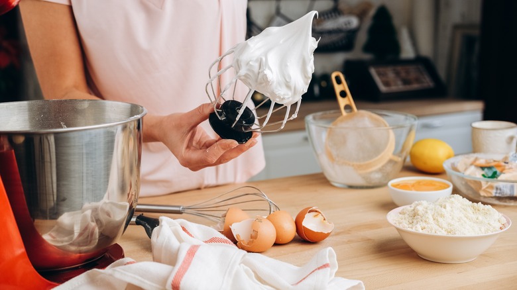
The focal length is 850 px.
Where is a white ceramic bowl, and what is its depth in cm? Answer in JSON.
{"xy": [446, 242], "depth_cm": 107.7}
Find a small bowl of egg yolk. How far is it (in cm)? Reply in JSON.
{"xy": [418, 189], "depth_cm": 133.2}
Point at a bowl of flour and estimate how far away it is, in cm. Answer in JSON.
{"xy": [449, 228], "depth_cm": 108.9}
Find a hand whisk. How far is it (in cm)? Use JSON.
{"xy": [221, 204], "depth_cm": 135.8}
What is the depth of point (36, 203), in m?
0.977
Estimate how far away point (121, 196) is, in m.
1.034
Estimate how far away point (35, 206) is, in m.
0.978
